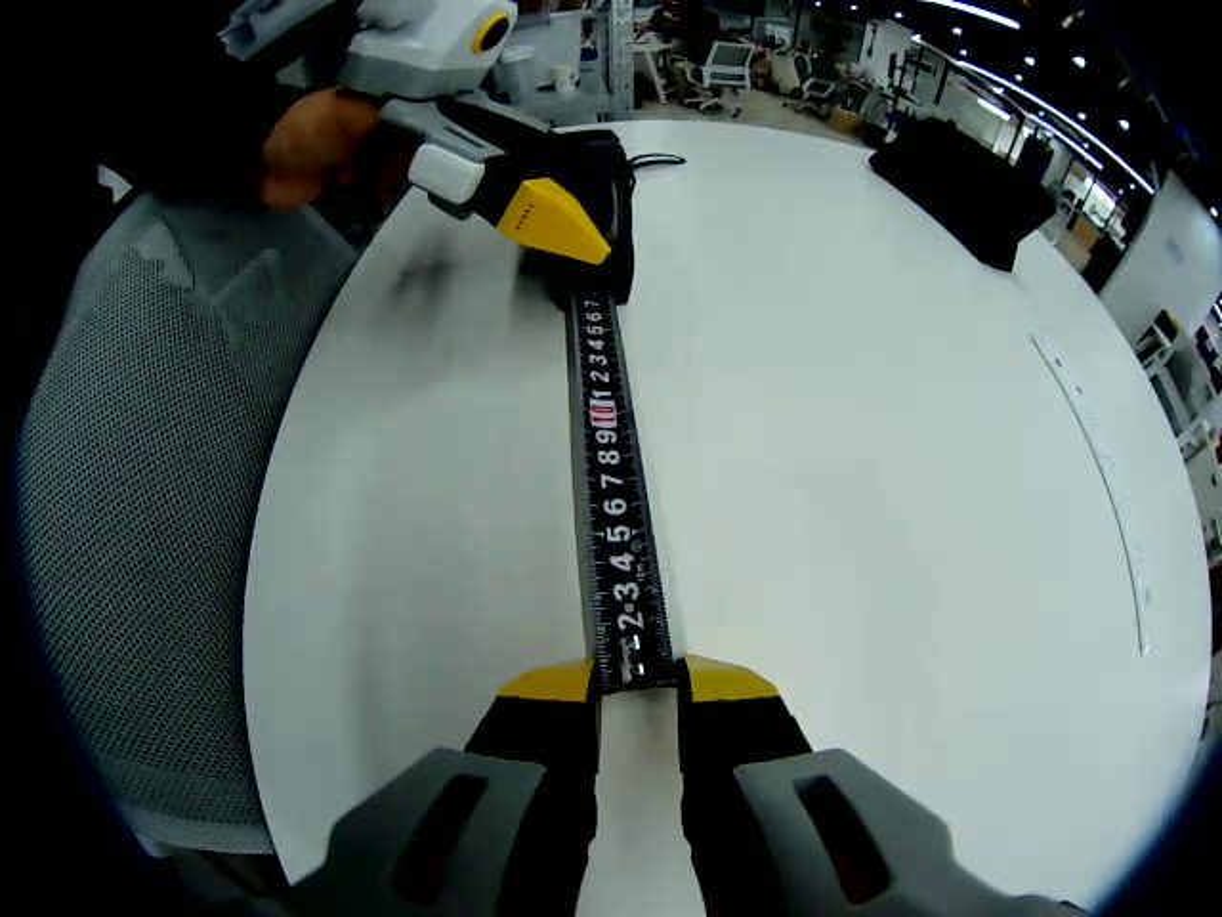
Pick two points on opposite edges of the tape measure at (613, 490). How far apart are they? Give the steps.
Real size ≈ 2.3 cm
Edge pixels: (578, 496), (644, 486)
Size in pixels = √((644 - 578)² + (496 - 486)²) = 67 px
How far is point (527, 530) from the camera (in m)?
0.15
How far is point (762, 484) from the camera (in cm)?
15.4
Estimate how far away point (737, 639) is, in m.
0.13
